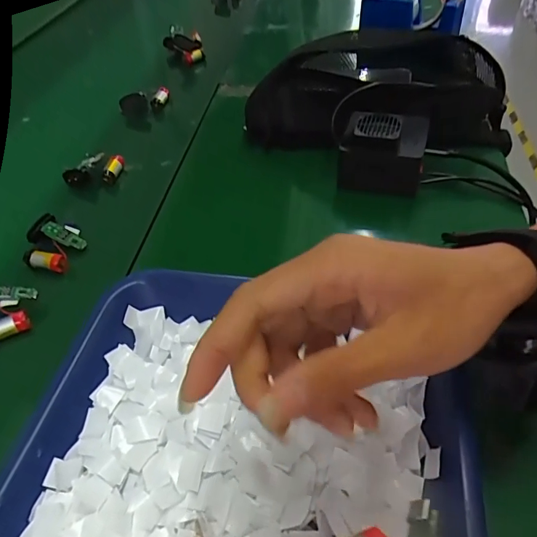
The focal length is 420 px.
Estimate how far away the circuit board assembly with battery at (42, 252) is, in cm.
38.9
